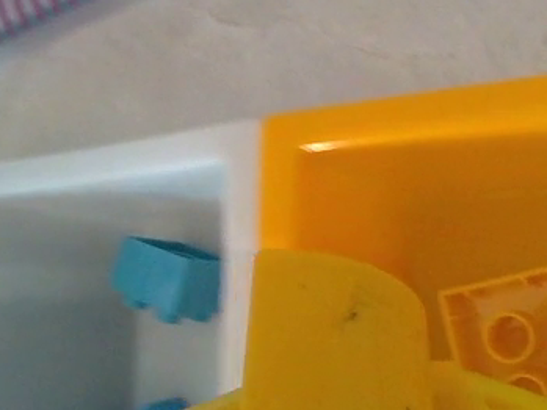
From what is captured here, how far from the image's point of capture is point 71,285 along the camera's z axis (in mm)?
241

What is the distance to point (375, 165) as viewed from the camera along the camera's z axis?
5.80 inches

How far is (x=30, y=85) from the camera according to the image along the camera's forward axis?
32.5 cm

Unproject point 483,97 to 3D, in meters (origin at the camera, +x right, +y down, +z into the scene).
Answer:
(0.043, -0.022, 0.120)

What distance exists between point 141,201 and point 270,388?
14.5 centimetres

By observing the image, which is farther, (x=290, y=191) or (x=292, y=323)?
(x=290, y=191)

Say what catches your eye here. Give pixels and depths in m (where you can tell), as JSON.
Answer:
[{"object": "yellow bin", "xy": [519, 160]}, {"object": "white bin", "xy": [33, 316], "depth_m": 0.236}]

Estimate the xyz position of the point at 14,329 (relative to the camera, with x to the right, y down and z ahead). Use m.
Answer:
(-0.090, 0.044, 0.232)

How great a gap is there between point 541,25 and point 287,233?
11.9cm

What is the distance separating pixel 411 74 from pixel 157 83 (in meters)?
0.12

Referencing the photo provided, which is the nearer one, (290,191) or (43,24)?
(290,191)

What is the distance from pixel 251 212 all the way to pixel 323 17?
0.12 m

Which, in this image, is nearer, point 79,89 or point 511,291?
point 511,291

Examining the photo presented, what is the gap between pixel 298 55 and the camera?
23.9 cm

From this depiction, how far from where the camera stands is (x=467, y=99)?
122 mm

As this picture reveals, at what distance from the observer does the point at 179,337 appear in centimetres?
24.7

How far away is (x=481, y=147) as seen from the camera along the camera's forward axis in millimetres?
130

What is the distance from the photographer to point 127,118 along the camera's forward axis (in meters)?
0.28
